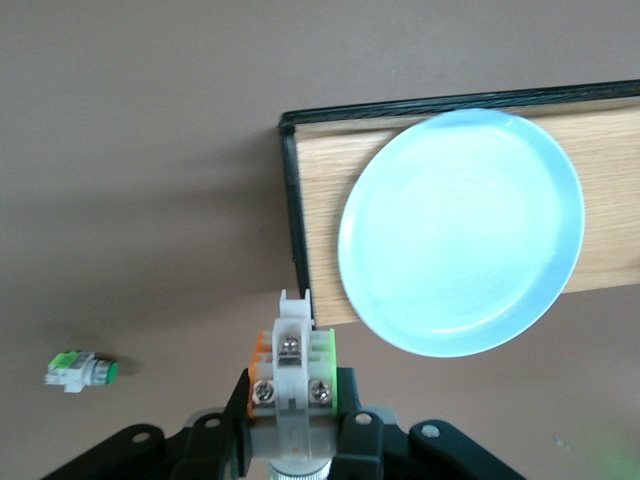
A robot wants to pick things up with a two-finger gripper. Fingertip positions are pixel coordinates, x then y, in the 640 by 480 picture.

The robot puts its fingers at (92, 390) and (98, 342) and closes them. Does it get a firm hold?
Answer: Yes

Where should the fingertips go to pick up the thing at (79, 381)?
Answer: [[50, 356], [123, 374]]

